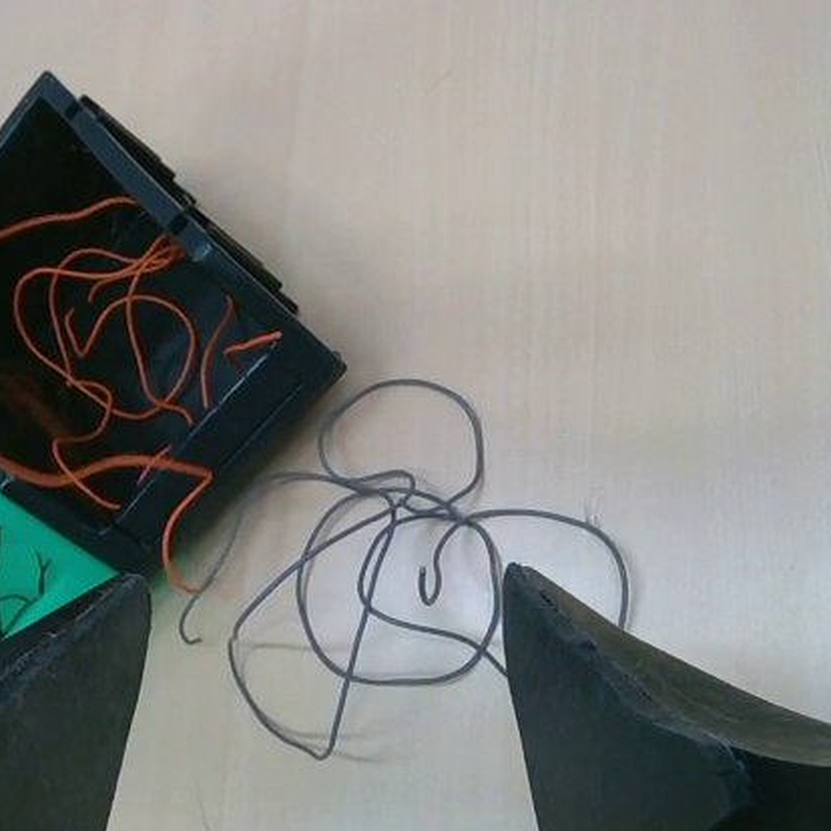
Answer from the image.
the black plastic bin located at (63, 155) distance (gripper tips) (centimetres) ... 28.9
